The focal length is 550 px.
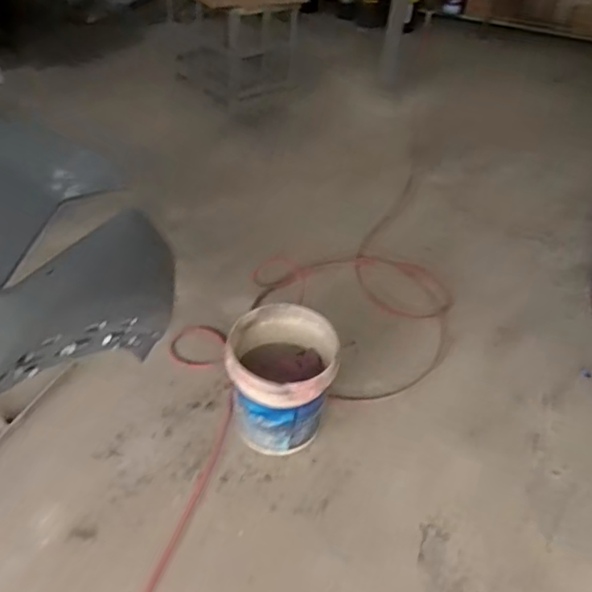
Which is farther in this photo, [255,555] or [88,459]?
[88,459]

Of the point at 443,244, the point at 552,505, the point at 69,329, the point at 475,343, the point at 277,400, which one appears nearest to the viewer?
the point at 69,329

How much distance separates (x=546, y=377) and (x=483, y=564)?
2.309 feet

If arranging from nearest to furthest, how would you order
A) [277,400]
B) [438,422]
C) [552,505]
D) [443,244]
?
[277,400] → [552,505] → [438,422] → [443,244]

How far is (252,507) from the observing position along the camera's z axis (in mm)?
1519

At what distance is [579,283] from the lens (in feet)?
7.069

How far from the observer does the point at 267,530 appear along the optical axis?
1474mm

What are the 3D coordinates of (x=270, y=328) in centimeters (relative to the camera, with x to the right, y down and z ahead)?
(-7.6, 9.8, 164.8)

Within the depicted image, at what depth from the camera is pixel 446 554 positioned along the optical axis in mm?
1453

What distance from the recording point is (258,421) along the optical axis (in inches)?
61.13

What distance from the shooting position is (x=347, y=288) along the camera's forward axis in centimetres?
214.8

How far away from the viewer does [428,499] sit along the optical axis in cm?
155.7

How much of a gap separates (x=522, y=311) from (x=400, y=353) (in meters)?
0.523

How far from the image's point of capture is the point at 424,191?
238.3 cm

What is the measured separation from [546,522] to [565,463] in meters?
0.224

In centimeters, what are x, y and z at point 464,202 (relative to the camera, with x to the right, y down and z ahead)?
(72.6, -40.4, 235.2)

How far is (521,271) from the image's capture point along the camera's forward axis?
2222mm

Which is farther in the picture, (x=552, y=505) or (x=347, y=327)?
(x=347, y=327)

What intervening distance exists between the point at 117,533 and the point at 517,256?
5.919ft

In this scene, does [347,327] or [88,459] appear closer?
[88,459]

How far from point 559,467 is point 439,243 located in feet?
3.272

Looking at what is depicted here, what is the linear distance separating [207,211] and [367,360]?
1.036m

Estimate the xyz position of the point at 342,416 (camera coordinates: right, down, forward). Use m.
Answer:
(0.149, 0.389, 1.764)
